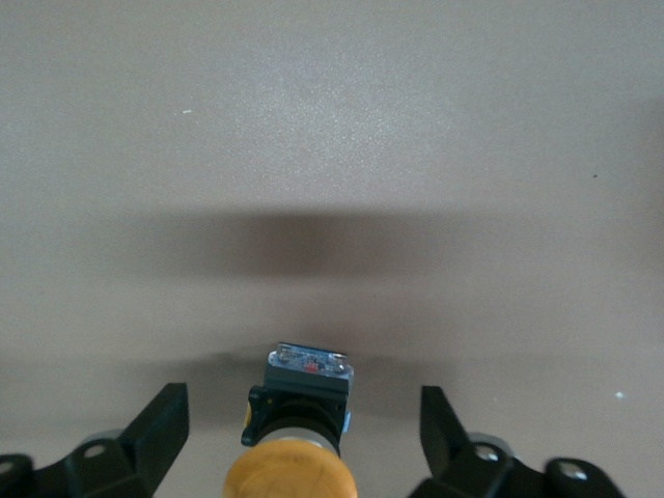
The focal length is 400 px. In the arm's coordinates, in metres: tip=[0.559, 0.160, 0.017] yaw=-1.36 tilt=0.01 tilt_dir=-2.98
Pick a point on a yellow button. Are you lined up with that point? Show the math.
Yellow button: pixel (295, 473)
Spot straight below the gripper: (308, 396)
Error right in the picture ≈ 0.000 m
Error up in the picture ≈ 0.007 m (measured in the arm's xy plane; from this camera angle, the point appears below the landing spot)
Picture right, in the arm's axes = (cos(yaw), sin(yaw)) = (cos(-1.36), sin(-1.36)) = (0.209, -0.978)
Picture up, in the arm's axes = (-sin(yaw), cos(yaw)) = (0.978, 0.209)
Move = error right × picture right + error up × picture up = 0.000 × (0.209, -0.978) + 0.007 × (0.978, 0.209) = (0.007, 0.001) m
Target = tip + move = (0.559, 0.160) + (0.007, 0.001) = (0.566, 0.161) m
Length of the move = √(0.007² + 0.001²) = 0.007 m
Lined up (within 0.02 m)? 0.007 < 0.02, so yes
